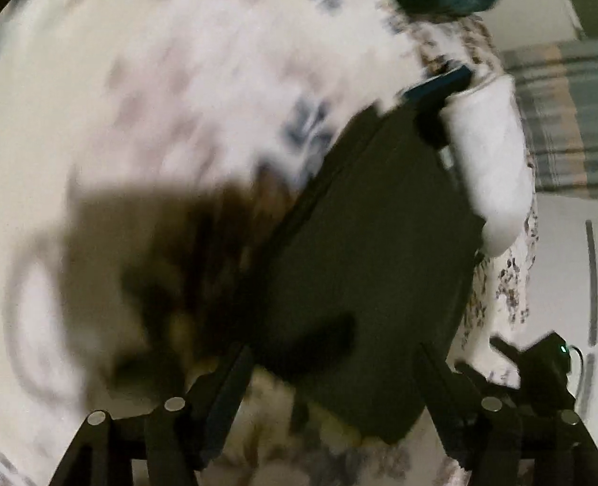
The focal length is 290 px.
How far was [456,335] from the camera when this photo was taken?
1.258ft

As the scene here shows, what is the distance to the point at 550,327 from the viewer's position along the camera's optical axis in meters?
0.742

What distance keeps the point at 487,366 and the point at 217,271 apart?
635mm

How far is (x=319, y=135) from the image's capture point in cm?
21.3

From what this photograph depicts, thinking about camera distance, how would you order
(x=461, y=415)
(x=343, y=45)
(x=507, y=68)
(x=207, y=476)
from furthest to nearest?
(x=507, y=68) → (x=343, y=45) → (x=207, y=476) → (x=461, y=415)

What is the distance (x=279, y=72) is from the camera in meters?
0.188

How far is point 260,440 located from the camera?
16.9 centimetres

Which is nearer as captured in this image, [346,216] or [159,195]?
[159,195]

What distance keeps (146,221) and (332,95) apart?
0.581ft

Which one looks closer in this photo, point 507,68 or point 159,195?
point 159,195

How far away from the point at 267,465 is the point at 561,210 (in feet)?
5.378

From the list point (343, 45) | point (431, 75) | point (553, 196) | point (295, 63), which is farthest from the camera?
point (553, 196)

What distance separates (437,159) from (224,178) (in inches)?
10.56

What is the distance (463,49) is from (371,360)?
2.330 feet

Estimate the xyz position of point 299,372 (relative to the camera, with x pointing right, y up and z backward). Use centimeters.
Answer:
(-0.1, -9.0, -18.6)

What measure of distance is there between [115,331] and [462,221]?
378 millimetres

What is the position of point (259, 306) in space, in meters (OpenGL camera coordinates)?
(-0.024, -0.038, -0.172)

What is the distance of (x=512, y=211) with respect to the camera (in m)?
0.337

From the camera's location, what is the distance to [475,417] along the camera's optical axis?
0.056m

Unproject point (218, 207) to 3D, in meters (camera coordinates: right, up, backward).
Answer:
(-0.048, 0.021, -0.166)

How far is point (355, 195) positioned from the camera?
223mm

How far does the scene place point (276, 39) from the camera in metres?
0.186

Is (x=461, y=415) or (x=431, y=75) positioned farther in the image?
(x=431, y=75)
